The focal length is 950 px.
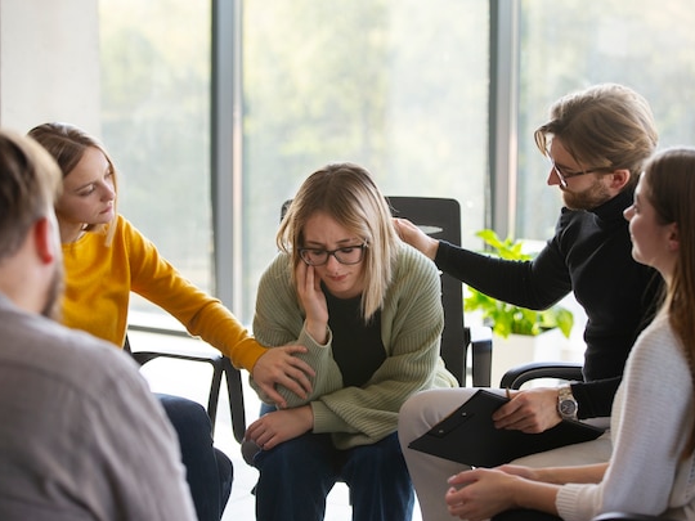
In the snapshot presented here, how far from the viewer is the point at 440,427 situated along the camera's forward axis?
2.05m

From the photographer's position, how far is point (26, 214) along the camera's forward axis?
1.14 metres

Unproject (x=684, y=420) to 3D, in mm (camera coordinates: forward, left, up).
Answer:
(1514, -535, -254)

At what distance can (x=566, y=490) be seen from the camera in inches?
66.3

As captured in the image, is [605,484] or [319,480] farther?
[319,480]

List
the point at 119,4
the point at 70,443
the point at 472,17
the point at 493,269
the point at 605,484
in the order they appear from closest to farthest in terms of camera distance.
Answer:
the point at 70,443 → the point at 605,484 → the point at 493,269 → the point at 472,17 → the point at 119,4

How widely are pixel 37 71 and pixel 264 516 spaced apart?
10.2ft

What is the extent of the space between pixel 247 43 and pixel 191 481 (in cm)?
388

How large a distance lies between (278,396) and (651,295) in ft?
3.03

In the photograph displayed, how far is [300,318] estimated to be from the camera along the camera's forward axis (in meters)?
2.45

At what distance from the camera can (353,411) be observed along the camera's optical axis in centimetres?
232

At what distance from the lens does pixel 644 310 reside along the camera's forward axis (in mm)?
2157

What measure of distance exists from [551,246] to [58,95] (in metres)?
3.02

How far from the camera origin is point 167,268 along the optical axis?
257cm

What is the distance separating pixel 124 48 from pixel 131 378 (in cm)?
525

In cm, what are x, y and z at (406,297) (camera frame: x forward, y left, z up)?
(242, -15, -9)

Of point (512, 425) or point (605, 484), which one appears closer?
point (605, 484)

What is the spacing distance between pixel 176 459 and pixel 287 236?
4.14 ft

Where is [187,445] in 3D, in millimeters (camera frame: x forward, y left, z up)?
(2310, 388, -449)

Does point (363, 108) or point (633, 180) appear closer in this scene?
point (633, 180)

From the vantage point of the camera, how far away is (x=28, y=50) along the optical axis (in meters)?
4.61

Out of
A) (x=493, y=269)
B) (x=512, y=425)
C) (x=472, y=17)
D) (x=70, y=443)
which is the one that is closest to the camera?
(x=70, y=443)

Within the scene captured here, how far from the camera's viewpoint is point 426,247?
2.72m
